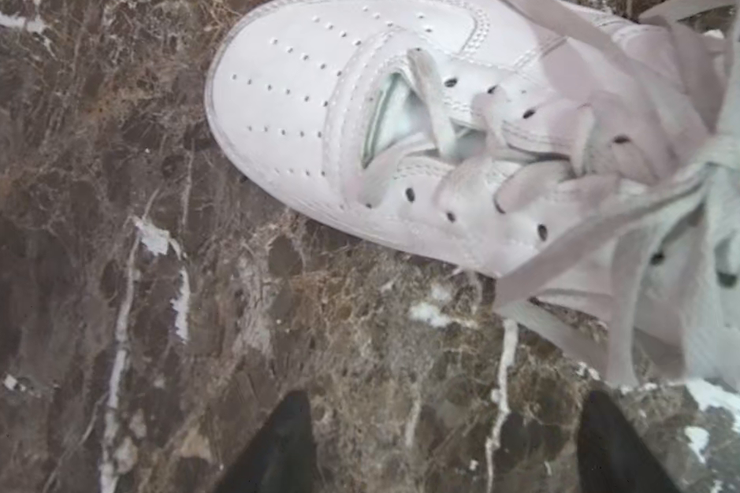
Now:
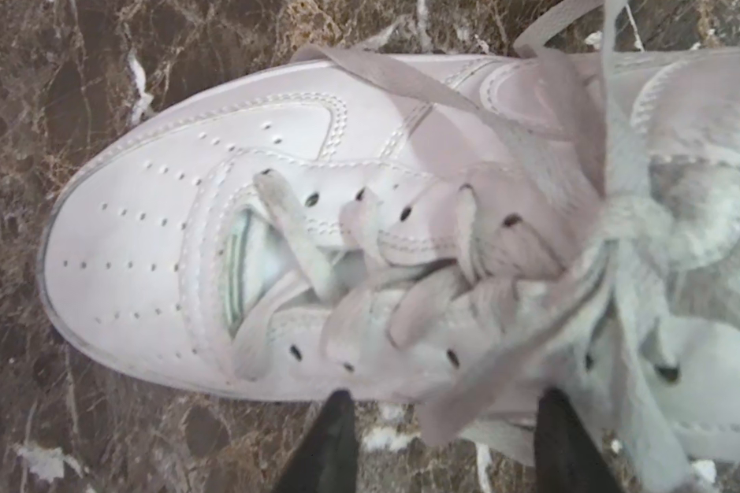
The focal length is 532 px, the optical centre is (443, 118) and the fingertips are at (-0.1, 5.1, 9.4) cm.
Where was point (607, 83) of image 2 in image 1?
[733, 57]
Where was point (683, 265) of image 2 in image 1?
out of view
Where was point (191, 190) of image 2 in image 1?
[351, 47]
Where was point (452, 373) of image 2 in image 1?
[537, 245]
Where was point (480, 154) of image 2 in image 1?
[603, 85]
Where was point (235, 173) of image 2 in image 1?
[391, 44]
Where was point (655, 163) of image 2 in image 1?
out of view
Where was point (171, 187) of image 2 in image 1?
[334, 40]
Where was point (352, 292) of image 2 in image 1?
[472, 159]
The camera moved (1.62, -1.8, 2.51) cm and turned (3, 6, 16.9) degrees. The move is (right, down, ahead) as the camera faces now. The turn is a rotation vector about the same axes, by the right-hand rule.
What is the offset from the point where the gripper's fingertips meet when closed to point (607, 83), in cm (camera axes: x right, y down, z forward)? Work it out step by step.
Match in image 1: (733, 57)
Lens distortion: small
Corrected for the turn = (733, 57) rotated by (-3, -6, -16.9) degrees = (639, 18)
Parallax in y = 18 - 83 = -65 px
Pixels from centre = 18 - 118 = -100 px
Depth = (focal length × move down - pixels from centre × move ahead) / parallax = (532 × (-1.8) - (-100) × 2.51) / (-65) = (-957.6 - (-251)) / (-65) = -706.6 / (-65) = 10.9 cm
Right of the camera = (x - centre x) × depth / focal length = (607 - 443) × 10.9 / 532 = 3.4 cm
Down from the camera = (y - centre y) × depth / focal length = (83 - 118) × 10.9 / 532 = -0.7 cm
From the fingertips = (right, down, depth) - fingertips = (3.4, -0.7, 10.9) - (-0.1, 5.1, 9.4) = (3.5, -5.8, 1.5) cm
Between the fingers? no
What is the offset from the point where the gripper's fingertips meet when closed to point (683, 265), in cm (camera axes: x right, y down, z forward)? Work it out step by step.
Match in image 1: out of view, so can't triangulate
Estimated depth ≈ 8.5 cm
Right of the camera ≈ 3.8 cm
Down from the camera ≈ 2.2 cm
From the fingertips = (right, down, depth) - fingertips = (3.8, 2.2, 8.5) - (-0.1, 5.1, 9.4) = (3.9, -2.9, -0.9) cm
Between the fingers? no
